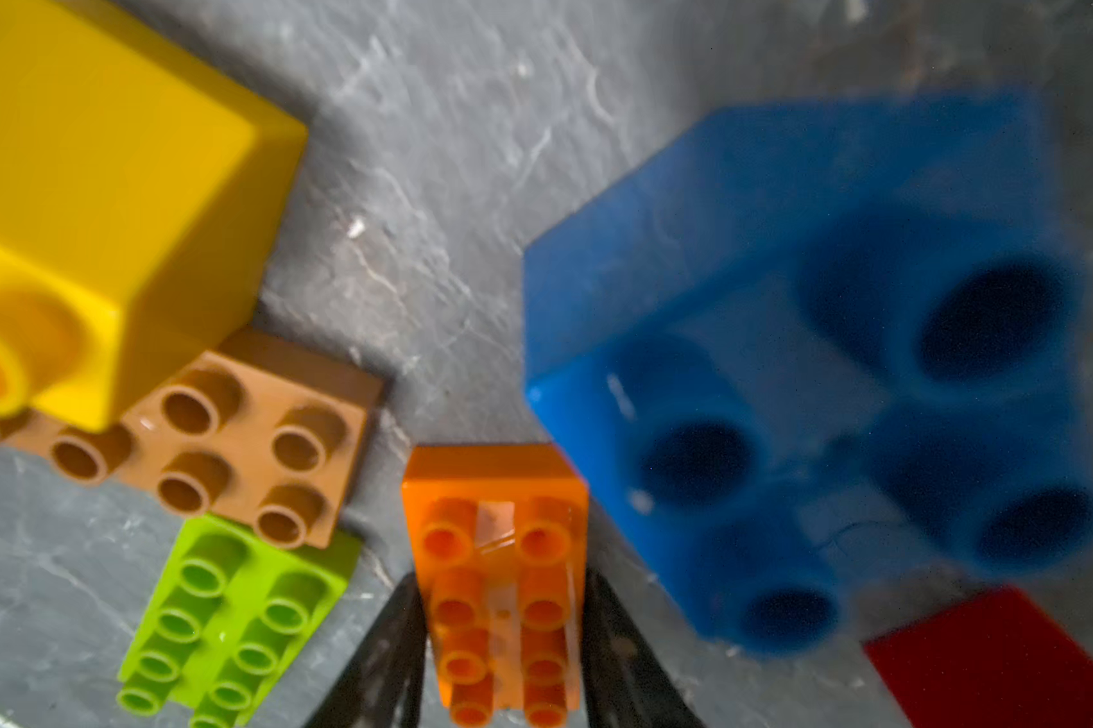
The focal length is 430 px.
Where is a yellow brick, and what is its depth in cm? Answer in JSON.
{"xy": [80, 195], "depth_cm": 4.2}
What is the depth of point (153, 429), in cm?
6.9
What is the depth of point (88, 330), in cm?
4.2
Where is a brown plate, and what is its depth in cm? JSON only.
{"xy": [248, 427], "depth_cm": 6.8}
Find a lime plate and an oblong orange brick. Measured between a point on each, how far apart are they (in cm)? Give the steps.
Lime plate: at (228, 616), depth ~ 8.9 cm
Oblong orange brick: at (494, 494), depth ~ 7.3 cm
Difference across the image ~ 6.2 cm
Depth difference = 8.9 - 7.3 = 1.6 cm
Distance = sqrt(difference across the image**2 + depth difference**2) = sqrt(6.2**2 + 1.6**2) = 6.4 cm
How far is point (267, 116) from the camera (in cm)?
5.2
